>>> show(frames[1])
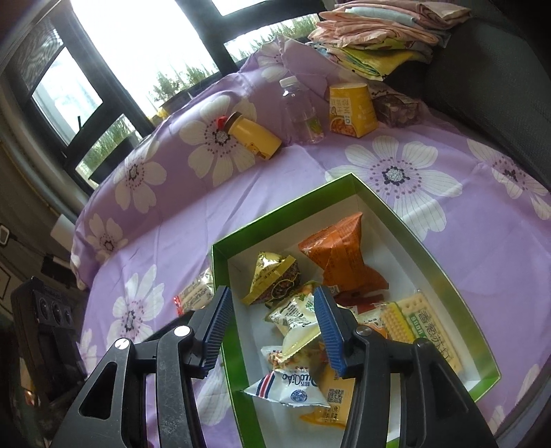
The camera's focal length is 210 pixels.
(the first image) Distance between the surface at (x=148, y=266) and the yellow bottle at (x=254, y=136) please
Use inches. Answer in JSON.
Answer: {"estimate_in": 16}
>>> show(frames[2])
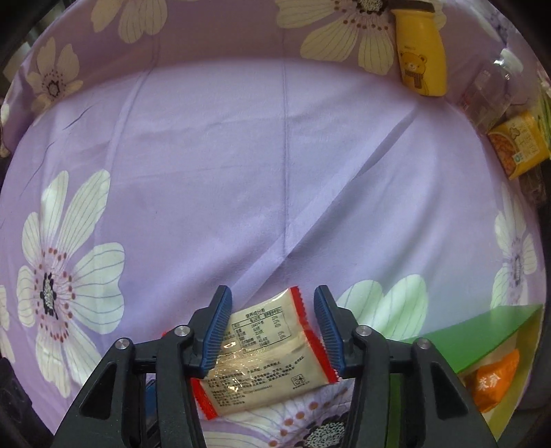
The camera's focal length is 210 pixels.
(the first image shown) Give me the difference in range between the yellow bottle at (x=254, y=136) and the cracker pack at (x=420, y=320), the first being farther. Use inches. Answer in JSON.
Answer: {"estimate_in": 12}
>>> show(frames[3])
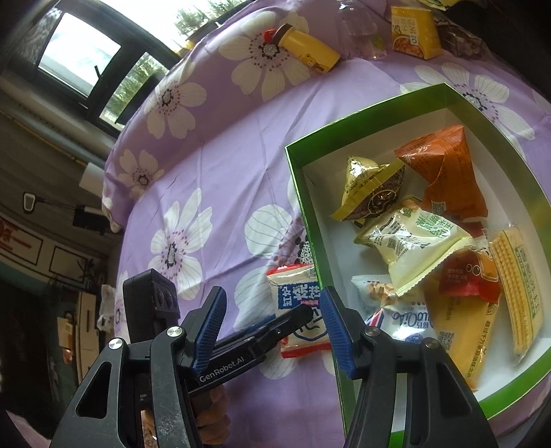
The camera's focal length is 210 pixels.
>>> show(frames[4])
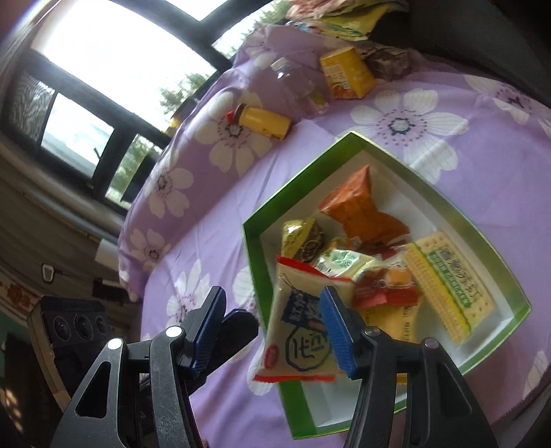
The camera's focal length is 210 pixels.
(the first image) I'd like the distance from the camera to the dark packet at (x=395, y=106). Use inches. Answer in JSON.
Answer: {"estimate_in": 14}
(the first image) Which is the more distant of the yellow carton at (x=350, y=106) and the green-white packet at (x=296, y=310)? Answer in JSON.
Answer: {"estimate": "yellow carton"}
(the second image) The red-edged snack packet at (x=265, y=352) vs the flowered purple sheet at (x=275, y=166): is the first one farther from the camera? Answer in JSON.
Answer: {"estimate": false}
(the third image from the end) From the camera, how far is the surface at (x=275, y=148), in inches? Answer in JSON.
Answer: {"estimate_in": 6}
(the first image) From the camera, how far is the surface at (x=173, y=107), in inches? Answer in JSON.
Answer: {"estimate_in": 39}
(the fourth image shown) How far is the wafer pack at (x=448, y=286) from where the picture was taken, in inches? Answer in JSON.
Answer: {"estimate_in": 5}
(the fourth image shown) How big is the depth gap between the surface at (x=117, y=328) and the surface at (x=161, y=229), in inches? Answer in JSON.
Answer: {"estimate_in": 44}
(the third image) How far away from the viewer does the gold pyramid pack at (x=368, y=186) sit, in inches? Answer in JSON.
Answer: {"estimate_in": 7}
